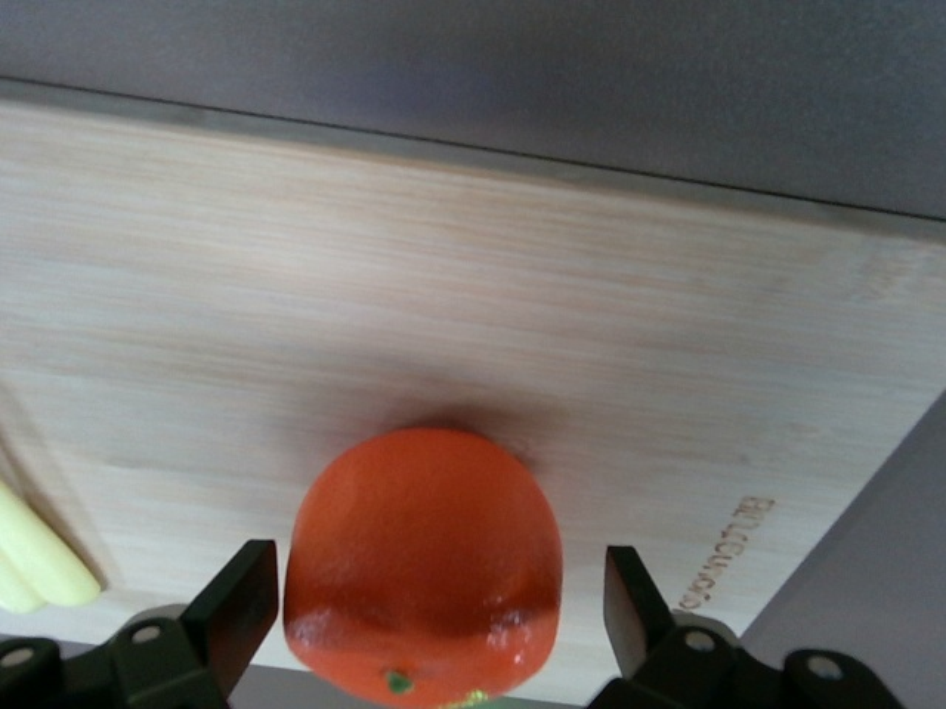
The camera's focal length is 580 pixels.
What is the two-direction offset between the gripper axis and the orange at [424, 572]? Reply in plain English.
Answer:
Move the gripper 1 millimetre left and 20 millimetres up.
